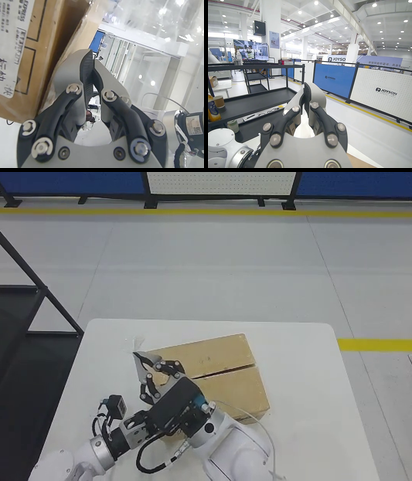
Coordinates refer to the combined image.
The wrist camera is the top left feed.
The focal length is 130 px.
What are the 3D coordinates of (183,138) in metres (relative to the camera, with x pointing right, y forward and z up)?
(0.124, 0.221, -0.083)

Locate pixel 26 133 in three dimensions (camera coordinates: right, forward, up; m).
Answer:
(-0.040, 0.070, -0.026)

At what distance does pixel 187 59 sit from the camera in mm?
4892

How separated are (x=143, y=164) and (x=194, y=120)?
20.4 centimetres

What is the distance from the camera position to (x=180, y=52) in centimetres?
485.7

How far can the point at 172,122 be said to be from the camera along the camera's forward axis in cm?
23.9

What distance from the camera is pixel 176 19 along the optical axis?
4436mm

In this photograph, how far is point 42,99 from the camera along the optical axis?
0.115 metres

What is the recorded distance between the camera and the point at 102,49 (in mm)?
6075

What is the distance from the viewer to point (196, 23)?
4.171 metres

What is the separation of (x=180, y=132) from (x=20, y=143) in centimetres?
23.2

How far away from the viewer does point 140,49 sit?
6.395 meters

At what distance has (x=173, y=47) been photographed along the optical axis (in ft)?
16.413

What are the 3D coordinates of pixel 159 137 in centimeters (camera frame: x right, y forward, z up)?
(2.9, 7.3, -2.7)
